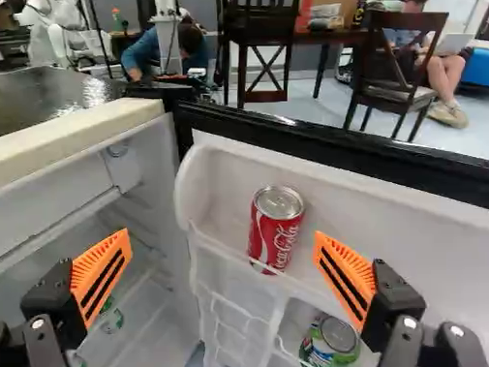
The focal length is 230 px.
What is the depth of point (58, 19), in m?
1.781
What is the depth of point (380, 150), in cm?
20.3
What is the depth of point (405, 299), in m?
0.108
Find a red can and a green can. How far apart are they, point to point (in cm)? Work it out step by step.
Red can: at (276, 228), depth: about 23.7 cm
Green can: at (329, 346), depth: about 30.3 cm
Offset across the image: about 18.9 cm
Depth offset = 30.3 - 23.7 = 6.6 cm
Straight-line distance = sqrt(offset across the image^2 + depth offset^2) = sqrt(18.9^2 + 6.6^2) = 20.0 cm
